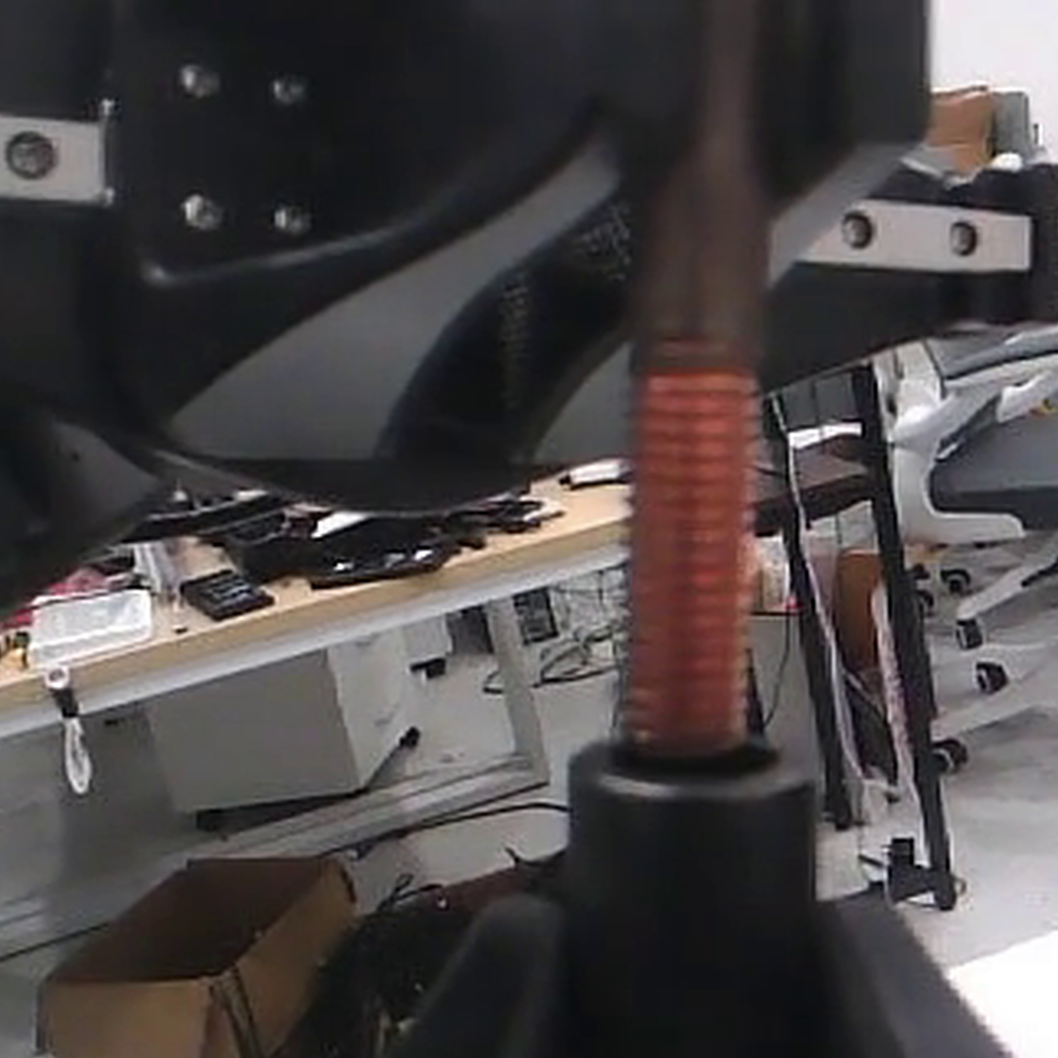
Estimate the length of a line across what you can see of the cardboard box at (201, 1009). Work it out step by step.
True size ≈ 31.2 cm
Opposite edges: (68, 960), (286, 1041)
Size in the image = sqrt((286 - 68)^2 + (1041 - 960)^2) = 233 px
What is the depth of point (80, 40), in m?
0.159
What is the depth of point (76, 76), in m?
0.159
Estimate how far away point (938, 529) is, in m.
2.603
